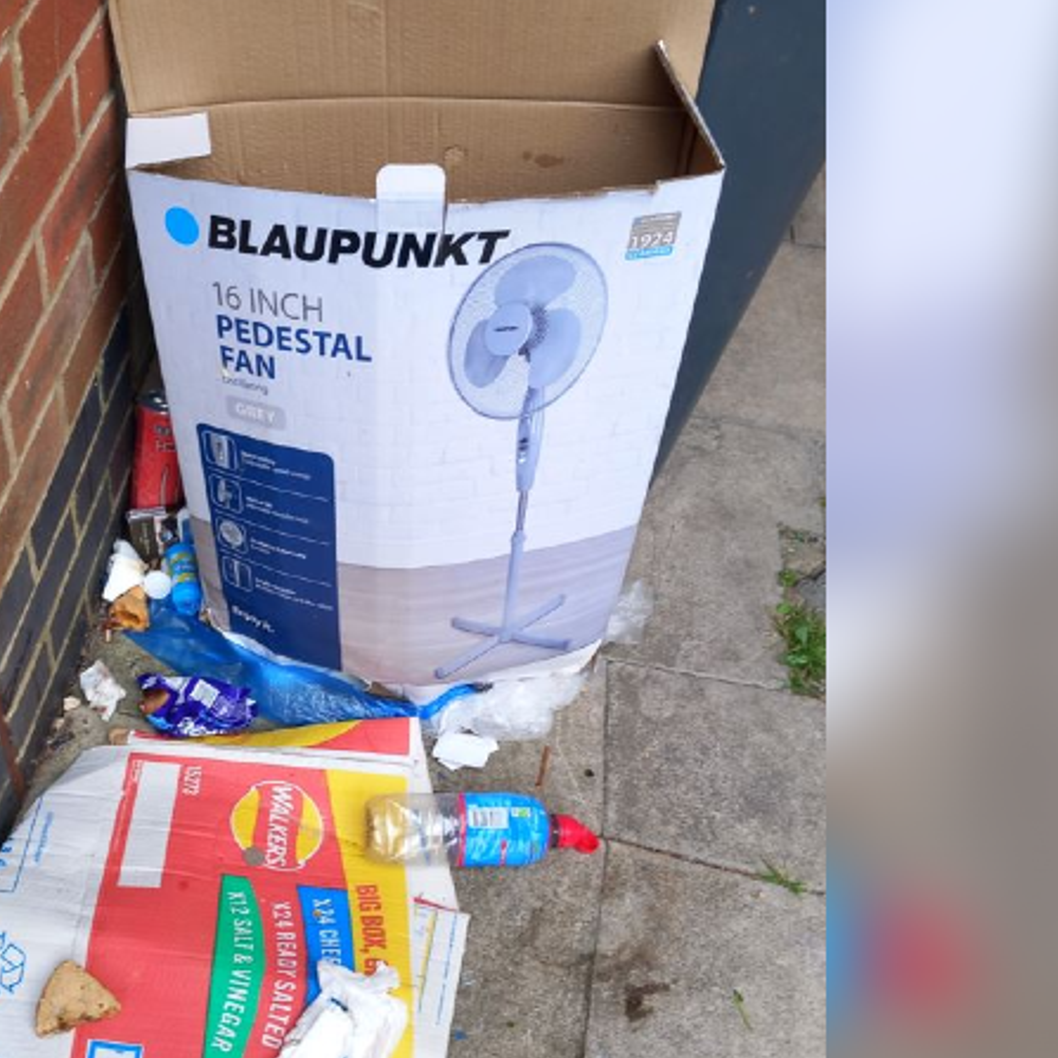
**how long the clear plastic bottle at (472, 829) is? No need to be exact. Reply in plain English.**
End to end, the clear plastic bottle at (472, 829) spans about 0.2 m.

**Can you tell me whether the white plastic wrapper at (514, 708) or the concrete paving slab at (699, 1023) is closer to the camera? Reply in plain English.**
Measured from the camera, the closer of the white plastic wrapper at (514, 708) and the concrete paving slab at (699, 1023) is the concrete paving slab.

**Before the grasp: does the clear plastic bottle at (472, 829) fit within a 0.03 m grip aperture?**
No.

